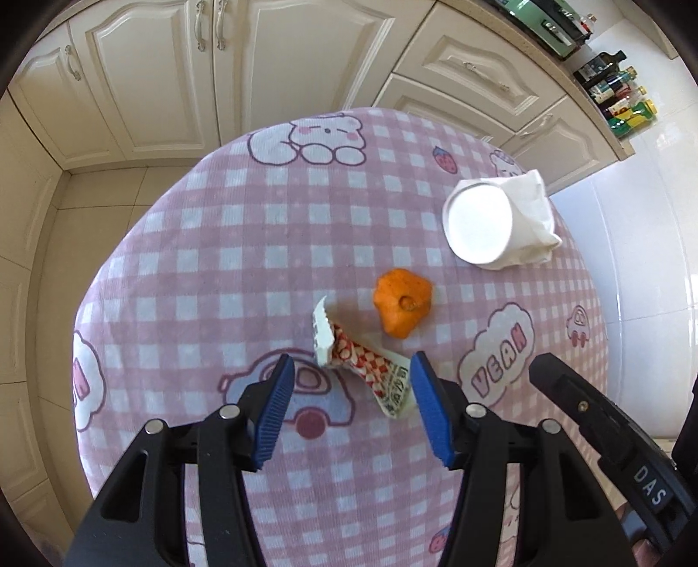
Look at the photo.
What's the length of the vector from the pink checked tablecloth @ x=271, y=244 to the torn red-and-white checked wrapper @ x=362, y=371? Round it.
=> The 3D distance between the pink checked tablecloth @ x=271, y=244 and the torn red-and-white checked wrapper @ x=362, y=371 comes to 8 centimetres.
What's the length of the vector from the spot at pixel x=336, y=118 to the spot at pixel x=282, y=101? Round it.
=> The 3D distance between the spot at pixel x=336, y=118 and the spot at pixel x=282, y=101 comes to 55 centimetres.
What's the length of the vector from the spot at pixel x=456, y=76 to the spot at pixel x=267, y=108? Round it.
=> The 3D distance between the spot at pixel x=456, y=76 and the spot at pixel x=267, y=108 comes to 48 centimetres.
